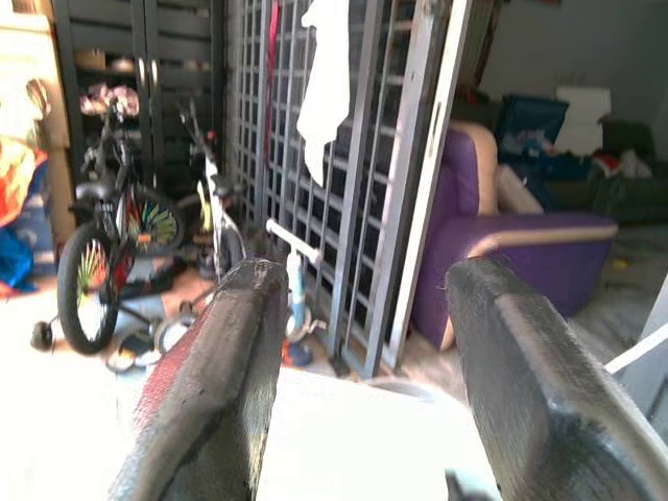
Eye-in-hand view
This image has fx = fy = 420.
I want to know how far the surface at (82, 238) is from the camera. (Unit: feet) 4.2 feet
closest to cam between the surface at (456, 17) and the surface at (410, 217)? the surface at (456, 17)
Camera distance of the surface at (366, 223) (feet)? 4.2 feet
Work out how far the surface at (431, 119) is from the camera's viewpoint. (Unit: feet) 3.7 feet
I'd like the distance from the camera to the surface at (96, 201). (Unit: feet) 4.7 feet
